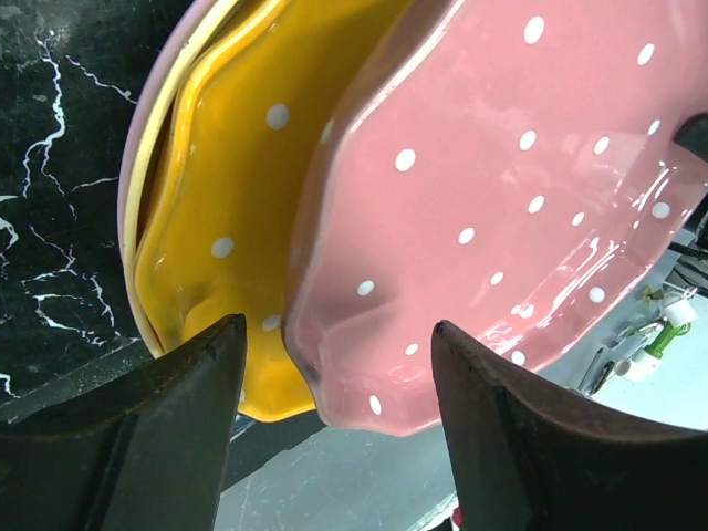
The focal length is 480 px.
Input: The spot at pixel x=40, y=237 is how far from the camera in centimeters? Digits only.
Output: 15.1
Input: How much further away from here is the spot at pixel x=372, y=412 than the spot at pixel x=360, y=262 in centimeters? Digits only.
Output: 3.6
Input: What's the camera depth reading for the spot at pixel x=125, y=183 in centimeters? Digits only.
Output: 11.5
